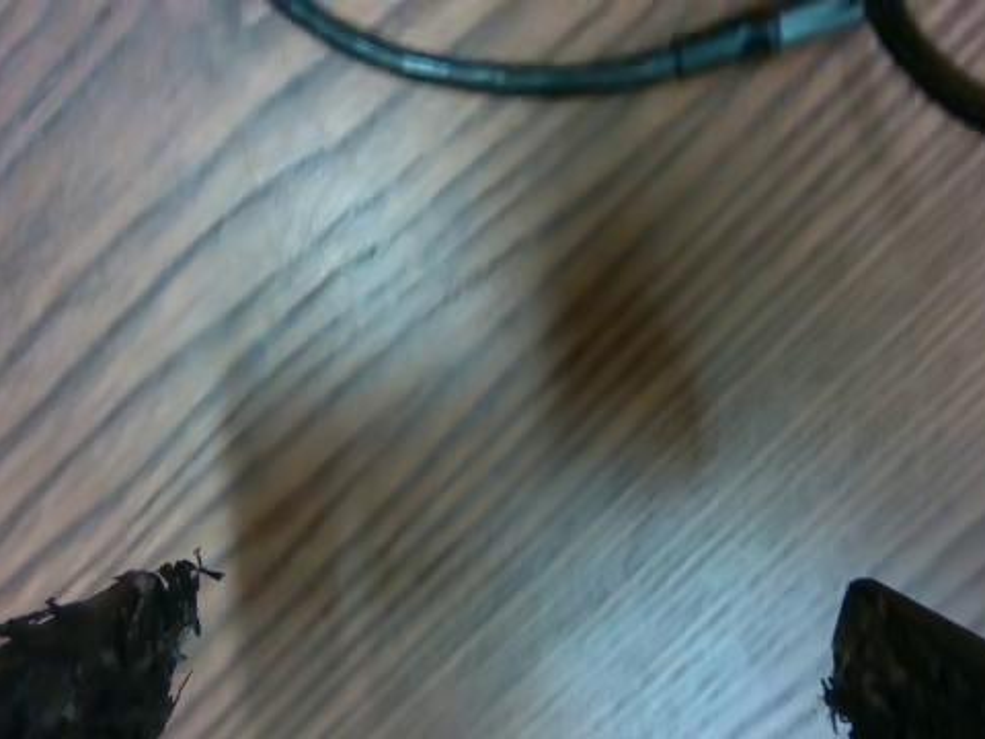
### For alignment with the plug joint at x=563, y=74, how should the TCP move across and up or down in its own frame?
Right by 0.008m and up by 0.069m

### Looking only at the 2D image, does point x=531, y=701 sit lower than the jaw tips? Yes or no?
Yes

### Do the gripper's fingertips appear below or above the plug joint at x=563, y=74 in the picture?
Below

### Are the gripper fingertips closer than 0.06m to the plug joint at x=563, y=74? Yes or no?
No

